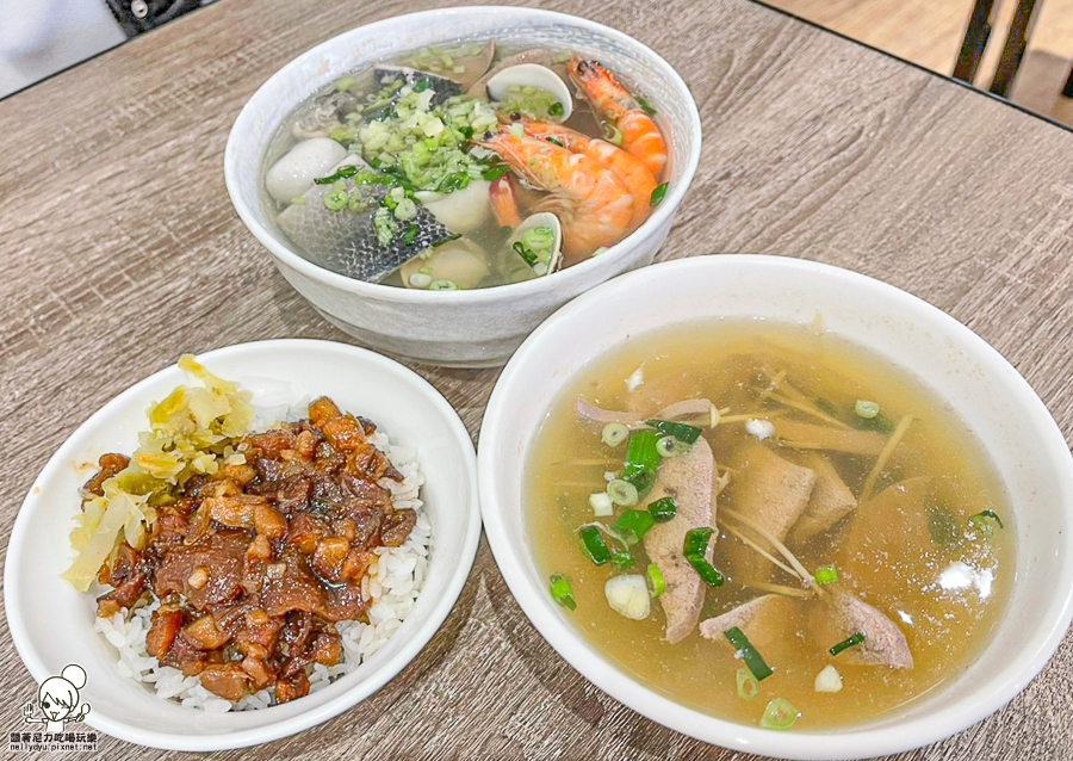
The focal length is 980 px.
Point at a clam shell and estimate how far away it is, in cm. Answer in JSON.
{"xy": [531, 80], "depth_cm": 35.6}
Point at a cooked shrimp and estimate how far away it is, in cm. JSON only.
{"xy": [569, 190], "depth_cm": 32.0}
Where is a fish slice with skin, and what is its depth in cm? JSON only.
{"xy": [354, 231], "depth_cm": 30.8}
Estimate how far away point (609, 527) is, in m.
0.27
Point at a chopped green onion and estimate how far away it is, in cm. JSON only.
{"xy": [642, 461], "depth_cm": 27.4}
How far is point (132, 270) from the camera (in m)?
0.35
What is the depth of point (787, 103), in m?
0.39
